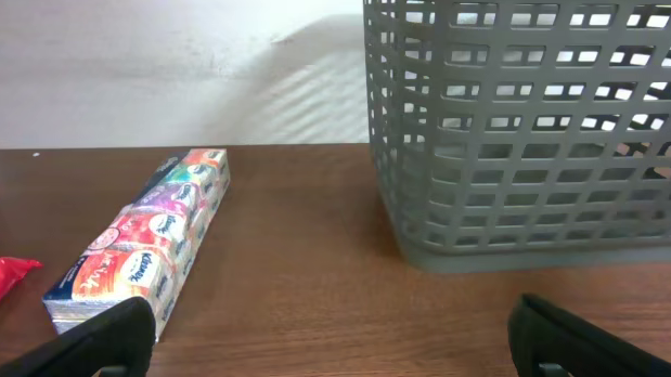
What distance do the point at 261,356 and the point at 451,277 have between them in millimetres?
193

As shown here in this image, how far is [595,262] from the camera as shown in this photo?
1.174ft

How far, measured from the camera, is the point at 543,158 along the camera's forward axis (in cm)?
26.5

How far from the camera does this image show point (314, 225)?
416 mm

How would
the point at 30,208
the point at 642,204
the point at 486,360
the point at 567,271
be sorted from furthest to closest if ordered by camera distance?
the point at 30,208 → the point at 567,271 → the point at 642,204 → the point at 486,360

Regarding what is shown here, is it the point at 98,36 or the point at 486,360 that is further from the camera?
the point at 98,36

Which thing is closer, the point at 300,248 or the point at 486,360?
the point at 486,360

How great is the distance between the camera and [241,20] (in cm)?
52.2

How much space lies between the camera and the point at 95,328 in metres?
0.076

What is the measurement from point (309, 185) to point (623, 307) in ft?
1.212

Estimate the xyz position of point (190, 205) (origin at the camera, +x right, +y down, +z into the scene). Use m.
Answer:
(-0.146, 0.017, 0.355)

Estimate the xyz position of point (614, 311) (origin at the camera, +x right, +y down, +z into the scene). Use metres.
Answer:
(0.251, 0.111, 0.309)

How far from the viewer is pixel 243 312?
30.7 cm

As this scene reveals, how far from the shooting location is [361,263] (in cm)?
36.2

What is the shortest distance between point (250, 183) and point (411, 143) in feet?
0.928

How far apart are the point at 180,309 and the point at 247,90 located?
14.82 inches

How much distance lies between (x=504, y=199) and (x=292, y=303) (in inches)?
8.04

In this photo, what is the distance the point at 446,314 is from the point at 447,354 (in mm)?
40

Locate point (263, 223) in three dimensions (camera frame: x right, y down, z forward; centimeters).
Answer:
(-8.5, 4.2, 42.0)

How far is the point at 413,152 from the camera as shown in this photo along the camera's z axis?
0.935 ft

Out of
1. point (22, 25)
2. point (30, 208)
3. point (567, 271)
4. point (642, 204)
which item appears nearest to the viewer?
point (642, 204)

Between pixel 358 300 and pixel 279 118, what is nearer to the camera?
pixel 358 300

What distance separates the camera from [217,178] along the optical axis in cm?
43.6
